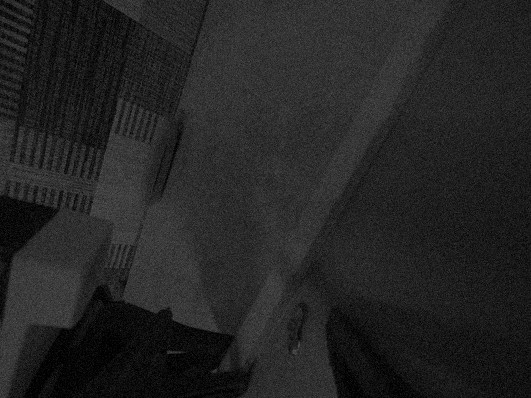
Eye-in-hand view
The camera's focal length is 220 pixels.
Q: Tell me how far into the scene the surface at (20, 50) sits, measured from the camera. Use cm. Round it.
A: 35 centimetres
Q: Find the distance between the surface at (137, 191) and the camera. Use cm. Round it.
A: 53 centimetres
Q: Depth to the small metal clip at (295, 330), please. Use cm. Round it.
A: 12 centimetres
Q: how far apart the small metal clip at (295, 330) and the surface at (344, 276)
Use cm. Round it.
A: 4 centimetres
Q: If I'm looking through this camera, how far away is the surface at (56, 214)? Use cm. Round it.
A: 8 centimetres
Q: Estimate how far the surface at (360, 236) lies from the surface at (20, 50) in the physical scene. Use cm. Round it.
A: 58 centimetres
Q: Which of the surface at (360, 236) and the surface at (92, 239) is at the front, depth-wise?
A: the surface at (92, 239)
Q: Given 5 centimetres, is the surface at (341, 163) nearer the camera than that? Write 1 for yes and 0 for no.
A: 0
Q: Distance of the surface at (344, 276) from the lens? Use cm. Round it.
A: 11 centimetres
